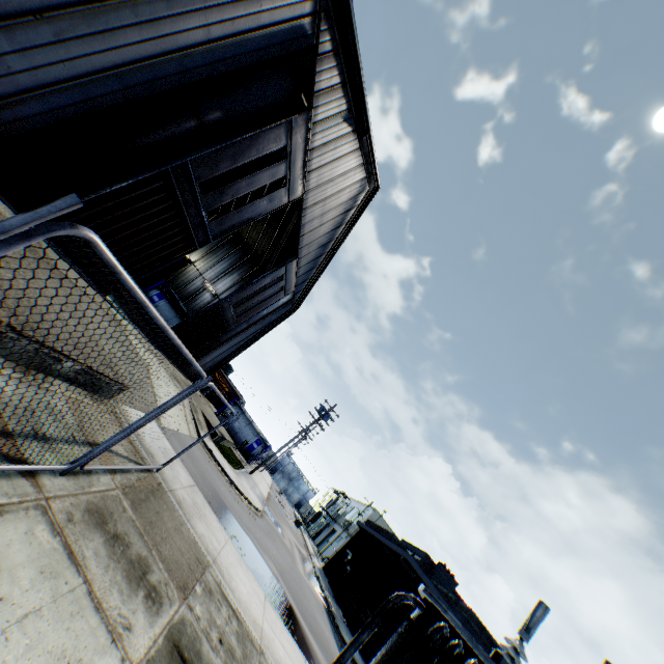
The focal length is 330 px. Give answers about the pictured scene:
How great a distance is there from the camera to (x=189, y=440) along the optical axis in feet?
49.9

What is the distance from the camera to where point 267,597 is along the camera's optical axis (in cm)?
952

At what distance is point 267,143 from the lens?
43.1 ft

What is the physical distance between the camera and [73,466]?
4.32 metres

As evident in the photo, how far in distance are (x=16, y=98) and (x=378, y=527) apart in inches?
1548

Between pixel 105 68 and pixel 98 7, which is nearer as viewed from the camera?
pixel 98 7

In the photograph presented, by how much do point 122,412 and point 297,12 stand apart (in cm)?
1260

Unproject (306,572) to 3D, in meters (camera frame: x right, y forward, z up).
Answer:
(-1.79, 23.33, -16.88)

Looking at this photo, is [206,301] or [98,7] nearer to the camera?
[98,7]

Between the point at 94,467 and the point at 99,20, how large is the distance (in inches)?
375

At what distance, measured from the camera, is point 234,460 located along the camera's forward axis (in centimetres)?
2634

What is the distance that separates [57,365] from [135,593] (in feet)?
13.0

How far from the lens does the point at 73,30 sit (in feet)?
24.0

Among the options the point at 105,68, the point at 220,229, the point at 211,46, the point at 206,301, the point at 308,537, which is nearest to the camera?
the point at 105,68

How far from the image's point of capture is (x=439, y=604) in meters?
4.33

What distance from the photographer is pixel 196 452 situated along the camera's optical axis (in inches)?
586

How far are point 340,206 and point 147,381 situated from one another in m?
15.3

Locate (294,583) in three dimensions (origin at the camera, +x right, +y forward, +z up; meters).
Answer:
(-1.84, 16.09, -12.20)

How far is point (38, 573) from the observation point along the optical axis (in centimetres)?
311

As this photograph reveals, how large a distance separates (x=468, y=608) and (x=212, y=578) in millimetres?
23958

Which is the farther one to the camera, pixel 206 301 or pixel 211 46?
pixel 206 301

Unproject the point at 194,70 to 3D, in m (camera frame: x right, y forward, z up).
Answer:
(-3.94, 9.52, 7.51)

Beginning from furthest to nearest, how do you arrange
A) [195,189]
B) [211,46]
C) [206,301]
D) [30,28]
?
[206,301], [195,189], [211,46], [30,28]
